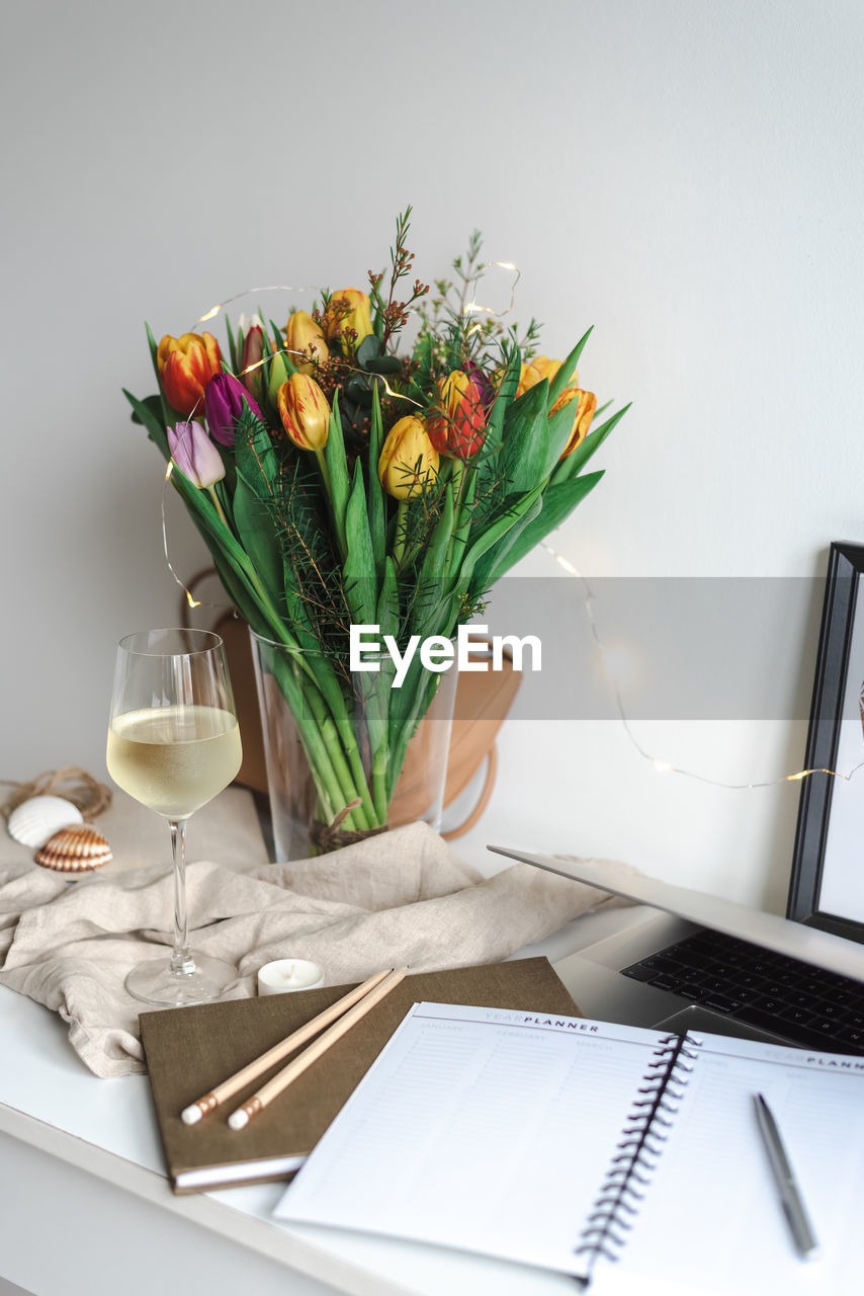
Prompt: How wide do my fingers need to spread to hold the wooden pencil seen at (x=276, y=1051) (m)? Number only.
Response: 0.008

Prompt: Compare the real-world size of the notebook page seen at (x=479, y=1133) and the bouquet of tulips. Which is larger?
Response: bouquet of tulips

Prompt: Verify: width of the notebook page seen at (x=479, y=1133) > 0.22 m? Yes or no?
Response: no

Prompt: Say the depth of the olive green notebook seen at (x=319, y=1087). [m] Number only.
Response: 0.856

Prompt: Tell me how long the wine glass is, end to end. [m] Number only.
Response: 0.211

